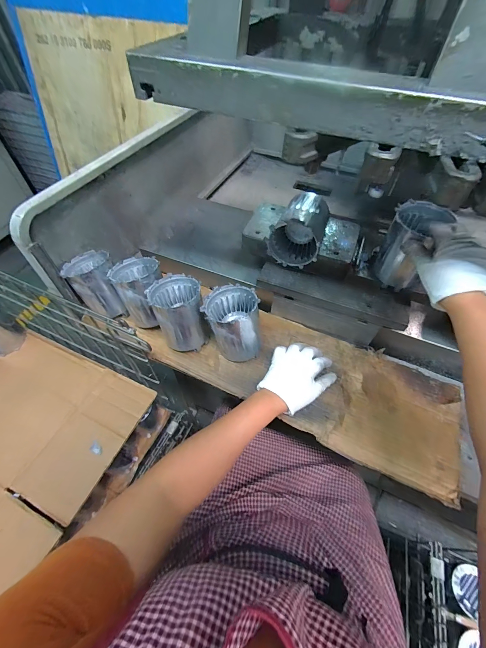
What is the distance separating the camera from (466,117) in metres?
0.227

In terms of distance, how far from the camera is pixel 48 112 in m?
1.367

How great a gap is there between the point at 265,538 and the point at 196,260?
545mm

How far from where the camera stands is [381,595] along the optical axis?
42.5 cm

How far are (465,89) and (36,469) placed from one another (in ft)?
2.750

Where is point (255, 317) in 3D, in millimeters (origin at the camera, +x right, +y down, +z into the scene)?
(21, -11, 488)

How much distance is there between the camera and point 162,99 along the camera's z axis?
31.5cm

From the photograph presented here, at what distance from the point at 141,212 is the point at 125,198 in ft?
0.181

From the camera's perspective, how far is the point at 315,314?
555 millimetres

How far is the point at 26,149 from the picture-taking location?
1.653 meters

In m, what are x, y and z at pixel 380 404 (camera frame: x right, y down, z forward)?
(0.241, 0.142, 0.491)

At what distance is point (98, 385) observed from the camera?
0.668m

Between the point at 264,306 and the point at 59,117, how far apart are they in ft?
5.221

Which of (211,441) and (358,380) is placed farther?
(358,380)

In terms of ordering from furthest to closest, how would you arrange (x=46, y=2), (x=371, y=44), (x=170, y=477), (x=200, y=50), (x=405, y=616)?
(x=46, y=2), (x=405, y=616), (x=371, y=44), (x=170, y=477), (x=200, y=50)

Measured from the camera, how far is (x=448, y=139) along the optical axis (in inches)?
9.48

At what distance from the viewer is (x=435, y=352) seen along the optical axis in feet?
1.776

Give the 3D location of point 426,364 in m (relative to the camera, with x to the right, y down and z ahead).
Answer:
(0.368, 0.081, 0.559)

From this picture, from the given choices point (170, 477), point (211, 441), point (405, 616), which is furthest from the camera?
point (405, 616)

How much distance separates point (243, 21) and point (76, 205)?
0.419 m

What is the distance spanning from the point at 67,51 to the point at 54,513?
5.724 feet

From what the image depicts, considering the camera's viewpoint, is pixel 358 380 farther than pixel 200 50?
Yes

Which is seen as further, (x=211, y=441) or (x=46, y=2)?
(x=46, y=2)
